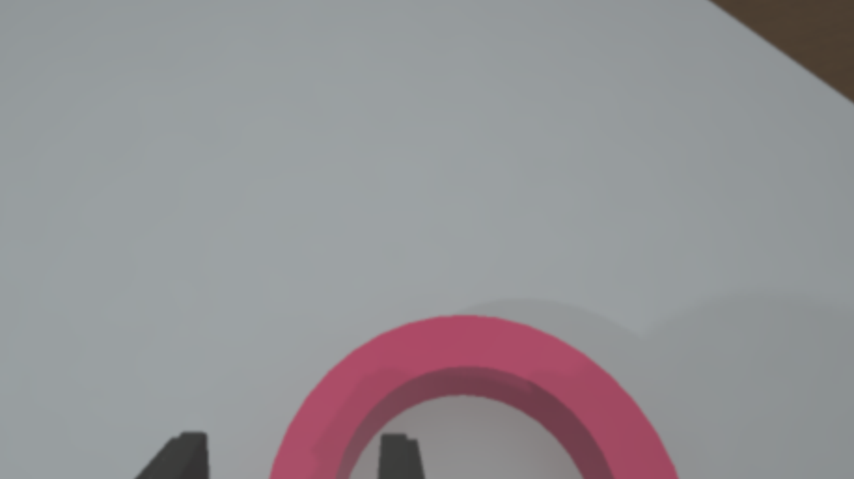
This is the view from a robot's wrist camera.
The remaining forward travel before the fingers are even with the roll of tape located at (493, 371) is 5.0 cm.
To bring the jaws onto point (614, 235) vertically in the wrist view, the gripper should travel 2.5 cm up.
Compared with the fingertips, the roll of tape sits off to the side by 5.0 cm right.
The left/right displacement of point (614, 235) relative to the tool tip is 11.0 cm right.
From the viewpoint of this photo, point (614, 235) is 23.0 cm away.
